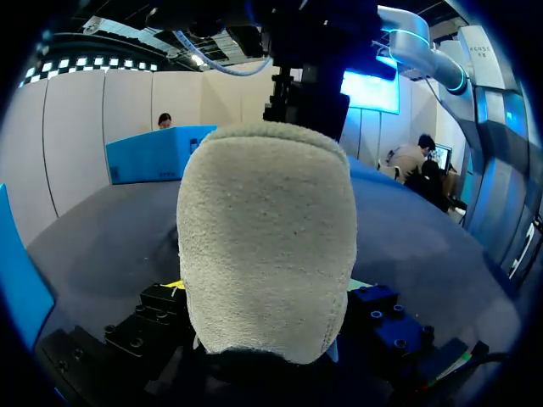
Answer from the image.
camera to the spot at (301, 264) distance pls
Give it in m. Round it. Close to 0.05 meters.
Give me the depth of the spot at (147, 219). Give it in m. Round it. Estimated at 0.24 meters.
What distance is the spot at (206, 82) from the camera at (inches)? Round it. About 85 inches.
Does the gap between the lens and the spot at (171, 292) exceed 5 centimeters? Yes.
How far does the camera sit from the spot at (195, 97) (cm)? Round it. About 221 centimeters from the camera.
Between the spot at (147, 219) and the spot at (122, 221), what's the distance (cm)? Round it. My estimate is 5 centimeters.
